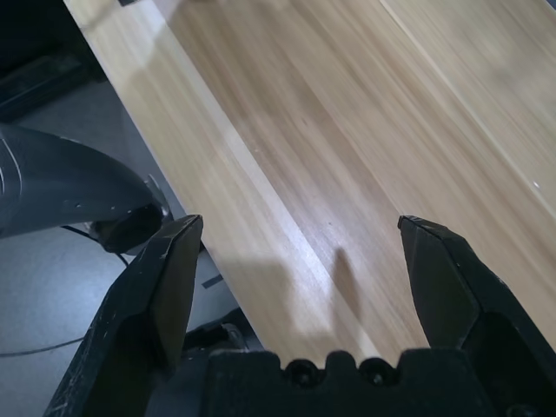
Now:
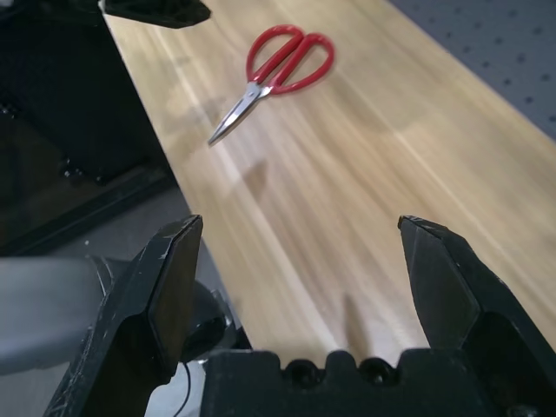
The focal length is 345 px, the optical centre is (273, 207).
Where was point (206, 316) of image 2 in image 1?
[139, 204]
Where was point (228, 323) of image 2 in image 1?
[165, 213]
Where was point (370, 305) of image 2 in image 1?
[313, 144]
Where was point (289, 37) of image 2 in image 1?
out of view
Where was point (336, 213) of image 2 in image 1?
[275, 46]
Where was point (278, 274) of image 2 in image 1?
[208, 115]
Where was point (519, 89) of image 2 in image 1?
out of view
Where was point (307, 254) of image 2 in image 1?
[242, 93]
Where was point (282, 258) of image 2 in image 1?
[212, 98]
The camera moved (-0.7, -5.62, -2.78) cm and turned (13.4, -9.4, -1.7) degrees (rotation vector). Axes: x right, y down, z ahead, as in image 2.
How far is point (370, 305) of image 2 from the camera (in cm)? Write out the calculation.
Match in image 1: (313, 144)
Lens distortion: small
With the camera's turn undone = (313, 144) rotated by (-13.4, 9.4, 1.7) degrees = (372, 227)
Parallax in y = 227 − 305 = -78 px
Pixels from centre = 227 − 207 = 20 px
Depth = (focal length × move down − pixels from centre × move ahead) / parallax = (345 × (-5.62) − 20 × (-2.78)) / (-78) = (-1938.9 − (-55.6)) / (-78) = -1883.3 / (-78) = 24.1 cm
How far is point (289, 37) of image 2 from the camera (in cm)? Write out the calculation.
Match in image 1: out of view, so can't triangulate
Depth by eye ≈ 37.3 cm
